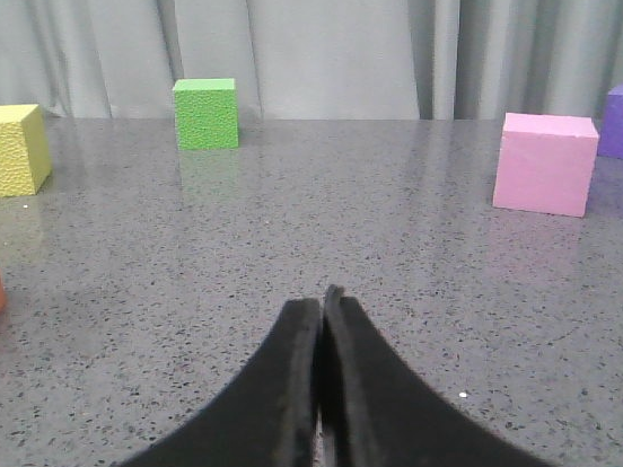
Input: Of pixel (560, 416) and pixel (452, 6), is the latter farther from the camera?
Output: Yes
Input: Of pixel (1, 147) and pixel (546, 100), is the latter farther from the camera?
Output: Yes
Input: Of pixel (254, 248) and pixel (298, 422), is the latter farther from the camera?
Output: No
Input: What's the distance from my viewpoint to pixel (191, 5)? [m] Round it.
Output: 0.62 metres
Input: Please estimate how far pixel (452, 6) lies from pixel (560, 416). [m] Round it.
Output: 0.53 metres
